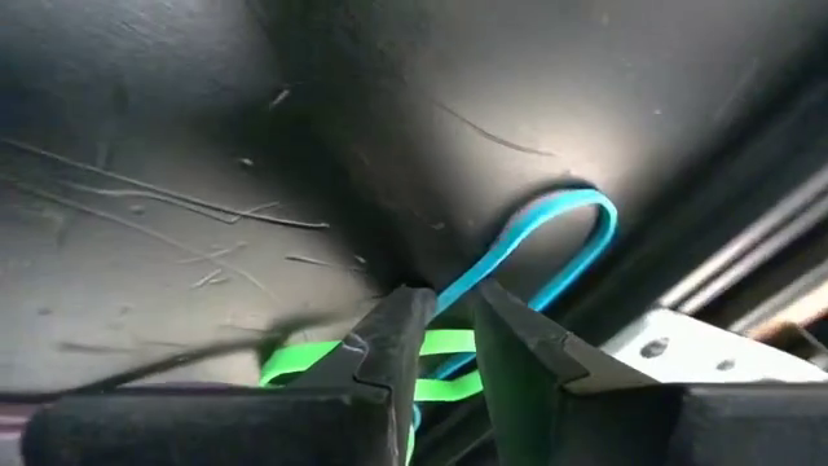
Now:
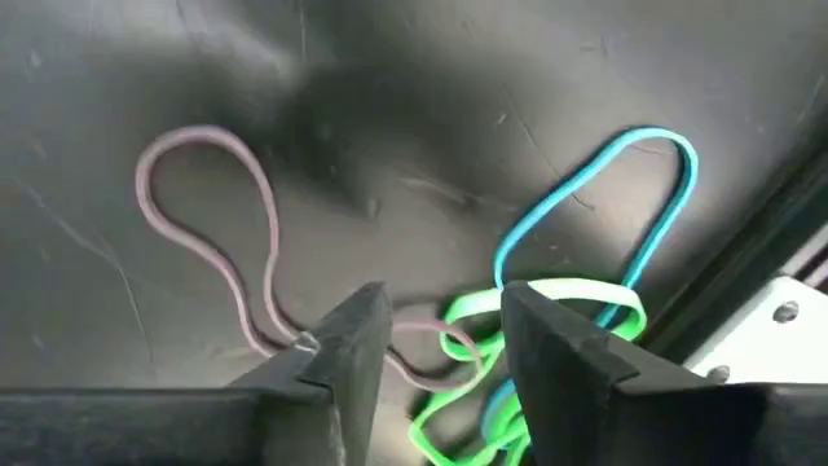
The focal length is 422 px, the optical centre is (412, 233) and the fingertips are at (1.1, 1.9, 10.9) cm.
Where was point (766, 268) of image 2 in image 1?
[642, 302]
